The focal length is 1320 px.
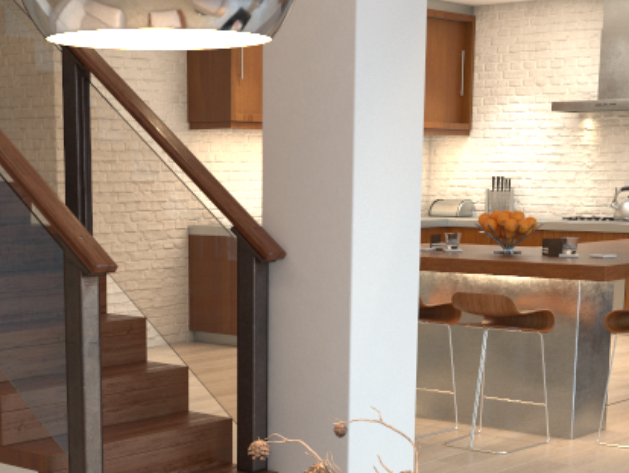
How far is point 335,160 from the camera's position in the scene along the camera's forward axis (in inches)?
199

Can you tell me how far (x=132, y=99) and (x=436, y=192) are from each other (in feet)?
25.1

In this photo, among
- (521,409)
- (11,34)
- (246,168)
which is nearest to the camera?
(11,34)

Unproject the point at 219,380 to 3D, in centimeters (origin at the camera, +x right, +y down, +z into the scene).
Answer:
(-39, 59, 537)

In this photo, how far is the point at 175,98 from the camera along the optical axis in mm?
10339

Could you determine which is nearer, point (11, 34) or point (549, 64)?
point (11, 34)

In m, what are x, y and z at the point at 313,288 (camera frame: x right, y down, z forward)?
(0.00, 0.20, 5.13)

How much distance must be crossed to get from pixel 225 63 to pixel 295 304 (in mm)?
5254

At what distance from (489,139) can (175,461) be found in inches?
315

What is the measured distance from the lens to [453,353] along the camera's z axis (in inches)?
284

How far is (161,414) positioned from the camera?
17.8ft

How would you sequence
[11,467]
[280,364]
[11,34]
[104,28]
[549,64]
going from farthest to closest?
[549,64]
[11,34]
[280,364]
[11,467]
[104,28]

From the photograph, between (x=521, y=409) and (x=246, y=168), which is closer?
(x=521, y=409)

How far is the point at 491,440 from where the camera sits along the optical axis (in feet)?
22.2

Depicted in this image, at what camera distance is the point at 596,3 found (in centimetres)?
1199

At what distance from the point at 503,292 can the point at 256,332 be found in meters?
2.18

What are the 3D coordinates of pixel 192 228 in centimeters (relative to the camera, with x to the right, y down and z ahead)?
(-50, -3, 543)

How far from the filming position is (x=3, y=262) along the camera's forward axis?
4798 mm

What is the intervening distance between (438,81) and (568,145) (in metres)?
1.31

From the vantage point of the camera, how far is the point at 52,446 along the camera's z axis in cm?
480

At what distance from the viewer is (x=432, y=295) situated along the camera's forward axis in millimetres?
7297

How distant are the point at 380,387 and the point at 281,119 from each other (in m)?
1.10

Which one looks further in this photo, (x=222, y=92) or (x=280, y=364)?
(x=222, y=92)
